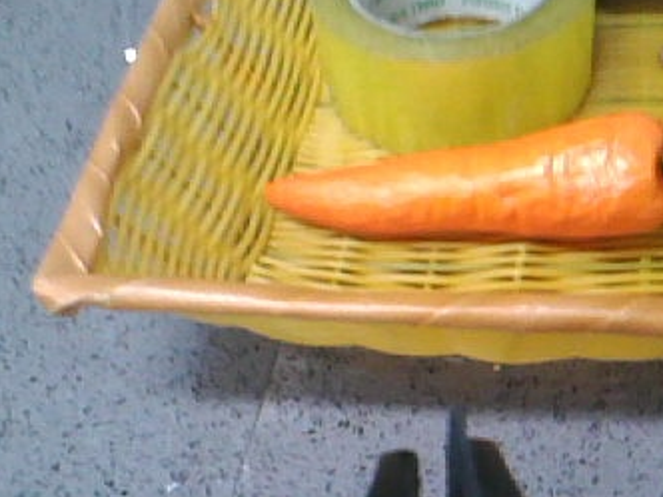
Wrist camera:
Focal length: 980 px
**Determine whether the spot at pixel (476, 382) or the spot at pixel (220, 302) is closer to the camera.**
The spot at pixel (220, 302).

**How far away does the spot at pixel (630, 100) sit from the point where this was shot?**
Roughly 38.7 centimetres.

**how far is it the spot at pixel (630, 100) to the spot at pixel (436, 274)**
Roughly 11.9 centimetres.

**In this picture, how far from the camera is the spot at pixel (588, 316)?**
Roughly 24.8 centimetres.

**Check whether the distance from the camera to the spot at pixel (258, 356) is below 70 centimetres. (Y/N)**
Y.

